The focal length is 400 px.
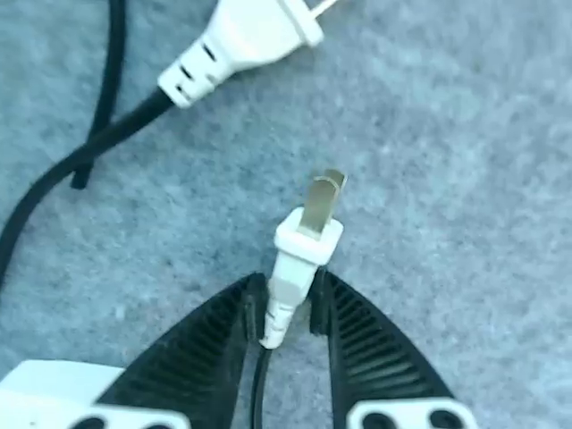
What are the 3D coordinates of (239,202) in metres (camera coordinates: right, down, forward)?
(-0.016, -0.003, 0.114)

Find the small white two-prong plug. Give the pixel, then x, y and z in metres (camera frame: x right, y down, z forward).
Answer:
[303, 251], at (0.002, 0.009, 0.097)

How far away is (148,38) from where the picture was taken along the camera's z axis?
102mm

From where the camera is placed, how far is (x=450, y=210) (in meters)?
0.111

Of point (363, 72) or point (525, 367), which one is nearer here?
point (363, 72)

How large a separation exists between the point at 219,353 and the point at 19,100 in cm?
8.6

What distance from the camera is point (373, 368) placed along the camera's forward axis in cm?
8.8

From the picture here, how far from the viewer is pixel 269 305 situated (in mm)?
116

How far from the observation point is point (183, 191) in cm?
11.4

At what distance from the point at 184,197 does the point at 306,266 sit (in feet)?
0.134

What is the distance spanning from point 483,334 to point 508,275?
2.0cm

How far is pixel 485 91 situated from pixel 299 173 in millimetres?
51

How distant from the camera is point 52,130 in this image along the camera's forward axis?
0.110 metres

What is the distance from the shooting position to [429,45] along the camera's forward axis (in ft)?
0.325

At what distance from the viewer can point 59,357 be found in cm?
13.3

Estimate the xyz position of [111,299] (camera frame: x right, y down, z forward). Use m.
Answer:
(-0.057, 0.026, 0.125)
